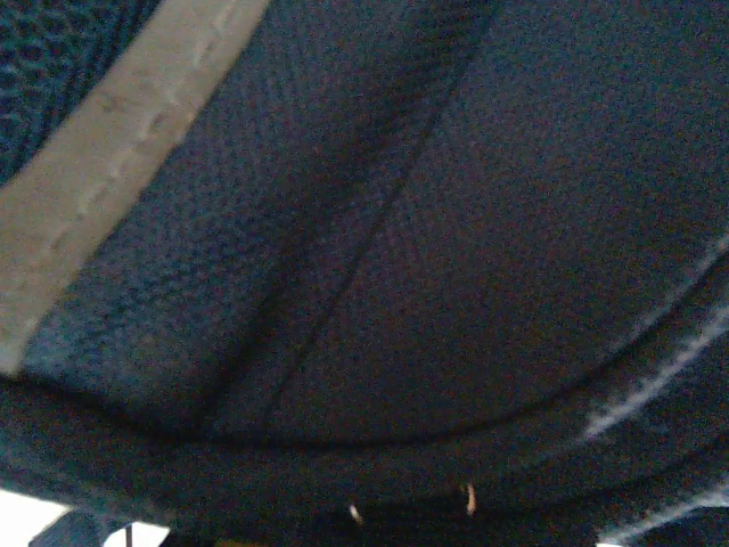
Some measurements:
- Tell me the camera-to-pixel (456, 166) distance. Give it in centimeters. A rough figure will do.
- Approx. 9 cm.
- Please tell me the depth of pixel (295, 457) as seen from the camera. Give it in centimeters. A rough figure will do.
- Approx. 7 cm.
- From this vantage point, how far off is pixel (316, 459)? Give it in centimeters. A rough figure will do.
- Approx. 7 cm.
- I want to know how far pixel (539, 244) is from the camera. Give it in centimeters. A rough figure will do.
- Approx. 9 cm.
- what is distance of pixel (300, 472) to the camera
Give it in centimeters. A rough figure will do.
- Approx. 7 cm.
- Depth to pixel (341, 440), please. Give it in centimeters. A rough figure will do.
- Approx. 8 cm.
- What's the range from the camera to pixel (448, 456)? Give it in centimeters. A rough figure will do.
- Approx. 7 cm.
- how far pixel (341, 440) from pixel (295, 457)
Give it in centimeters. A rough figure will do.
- Approx. 1 cm.
